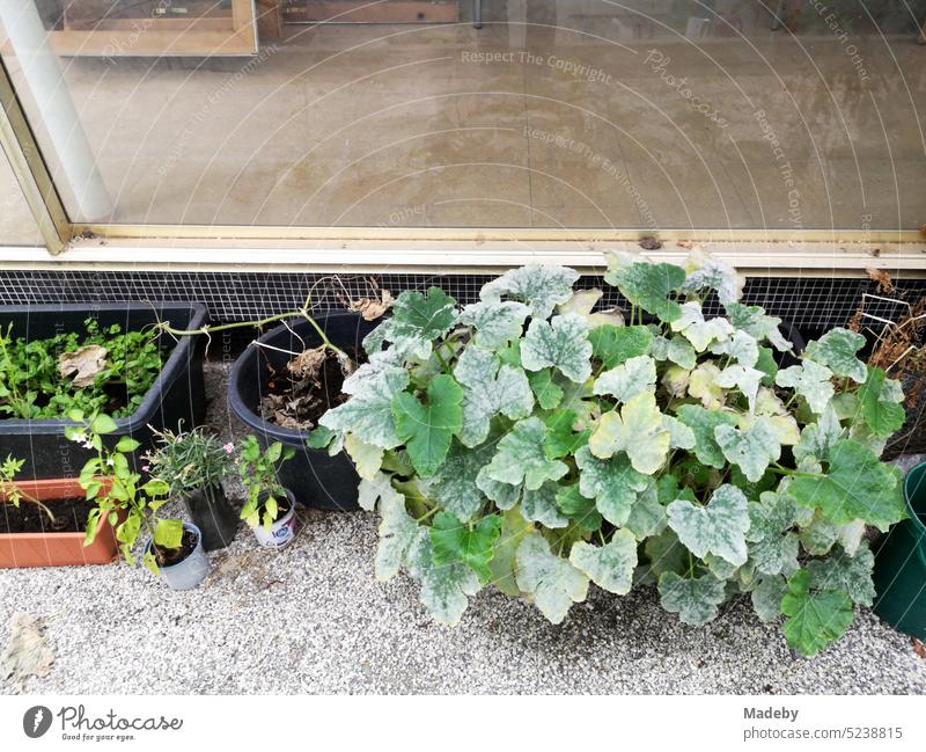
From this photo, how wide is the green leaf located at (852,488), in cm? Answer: 18.5cm
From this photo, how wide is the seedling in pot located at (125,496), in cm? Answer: 16.1cm
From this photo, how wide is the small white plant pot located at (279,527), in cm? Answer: 11.3cm
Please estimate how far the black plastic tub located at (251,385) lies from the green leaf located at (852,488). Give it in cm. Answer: 126.3cm
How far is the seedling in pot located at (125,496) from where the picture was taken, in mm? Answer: 1769mm
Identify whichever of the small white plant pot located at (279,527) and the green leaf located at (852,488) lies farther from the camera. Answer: the small white plant pot
